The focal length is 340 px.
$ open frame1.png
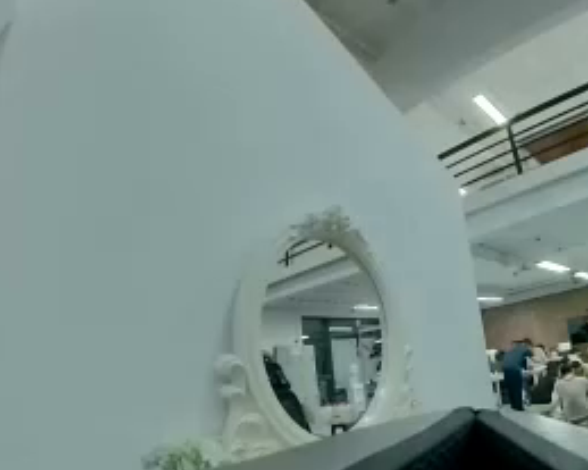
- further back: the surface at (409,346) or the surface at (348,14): The surface at (348,14).
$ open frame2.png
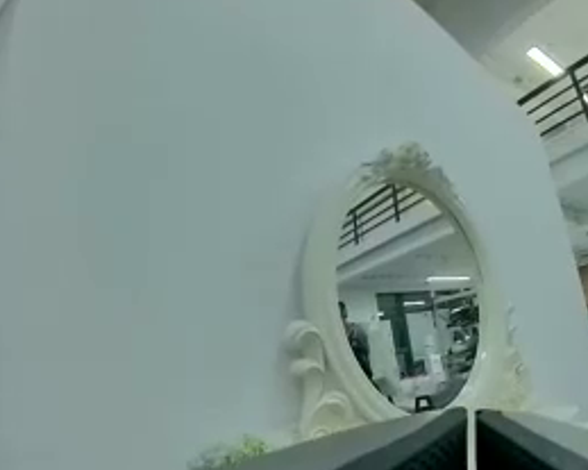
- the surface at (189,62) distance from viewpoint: 0.74 m.
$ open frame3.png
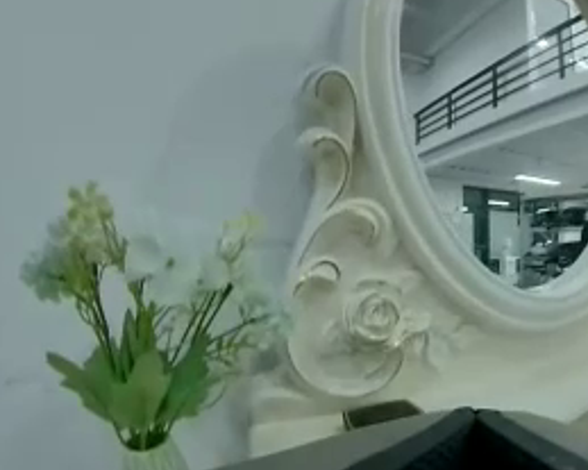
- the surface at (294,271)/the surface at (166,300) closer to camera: The surface at (166,300).
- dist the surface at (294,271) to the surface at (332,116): 0.14 m.
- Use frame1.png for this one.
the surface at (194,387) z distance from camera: 0.77 m.
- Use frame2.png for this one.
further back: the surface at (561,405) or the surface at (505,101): The surface at (505,101).
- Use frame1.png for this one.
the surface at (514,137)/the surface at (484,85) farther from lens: The surface at (484,85).
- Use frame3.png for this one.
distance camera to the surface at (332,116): 0.31 m.
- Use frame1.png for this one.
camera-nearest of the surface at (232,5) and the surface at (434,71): The surface at (232,5).
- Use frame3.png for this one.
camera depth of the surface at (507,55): 0.39 m.
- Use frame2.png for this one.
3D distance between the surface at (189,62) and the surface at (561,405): 1.34 m.
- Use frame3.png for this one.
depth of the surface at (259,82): 0.36 m.
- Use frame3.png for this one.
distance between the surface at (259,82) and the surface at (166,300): 0.25 m.
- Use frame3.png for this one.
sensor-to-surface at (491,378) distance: 0.33 m.
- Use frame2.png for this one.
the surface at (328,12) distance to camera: 0.94 m.
